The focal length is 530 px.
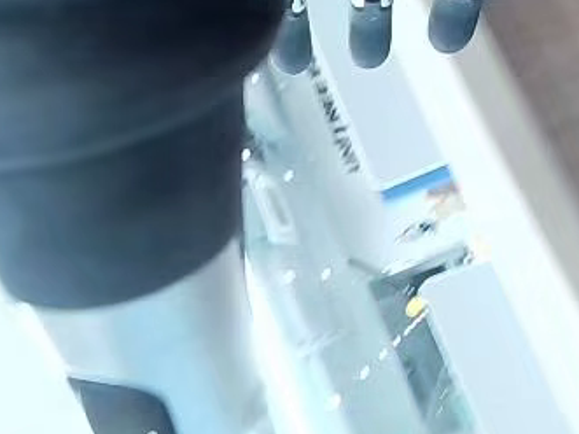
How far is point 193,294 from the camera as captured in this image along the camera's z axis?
0.203 feet

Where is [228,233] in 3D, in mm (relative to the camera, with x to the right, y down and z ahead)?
(-7, 2, 61)

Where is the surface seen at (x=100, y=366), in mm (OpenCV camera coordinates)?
(-23, 18, 66)

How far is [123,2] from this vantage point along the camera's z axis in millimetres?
42

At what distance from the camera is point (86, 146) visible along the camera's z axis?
0.045 meters

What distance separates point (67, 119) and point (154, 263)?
0.067 feet

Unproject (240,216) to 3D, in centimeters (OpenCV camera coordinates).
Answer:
(-0.6, 0.0, 6.4)

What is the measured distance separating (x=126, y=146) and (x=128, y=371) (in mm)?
32

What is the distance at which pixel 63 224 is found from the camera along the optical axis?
0.165ft

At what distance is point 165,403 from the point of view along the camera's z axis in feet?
0.256

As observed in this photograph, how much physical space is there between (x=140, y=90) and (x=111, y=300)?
25mm

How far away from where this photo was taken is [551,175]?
0.223 meters

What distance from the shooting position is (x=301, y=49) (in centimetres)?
18.2

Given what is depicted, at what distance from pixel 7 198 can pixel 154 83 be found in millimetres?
17

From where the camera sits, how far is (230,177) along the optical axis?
6.1cm

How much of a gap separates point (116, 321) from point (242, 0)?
1.47 inches

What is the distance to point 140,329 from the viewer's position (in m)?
0.063

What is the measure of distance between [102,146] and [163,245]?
0.60 inches
